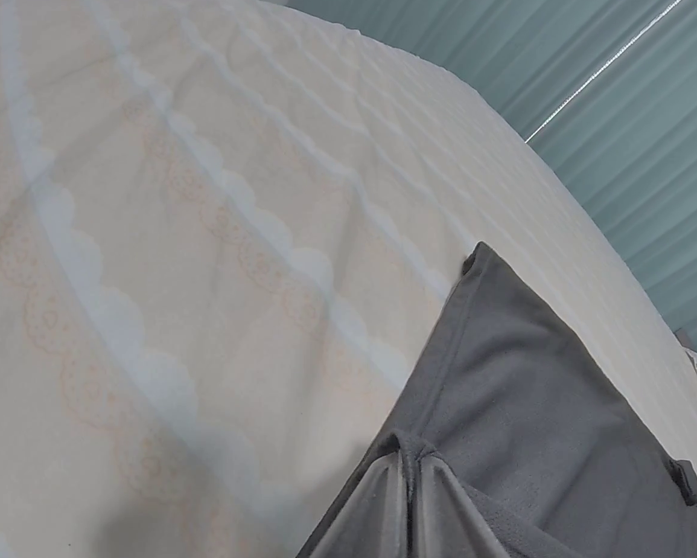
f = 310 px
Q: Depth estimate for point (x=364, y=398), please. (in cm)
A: 12.5 centimetres from the camera.
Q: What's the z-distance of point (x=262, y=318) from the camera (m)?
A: The depth is 0.123 metres.
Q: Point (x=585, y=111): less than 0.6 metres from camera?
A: No
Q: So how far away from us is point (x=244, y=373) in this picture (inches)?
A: 4.2 inches.
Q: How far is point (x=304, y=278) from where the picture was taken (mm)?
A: 143 millimetres from the camera.
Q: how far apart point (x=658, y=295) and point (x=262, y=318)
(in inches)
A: Just about 71.7 inches.
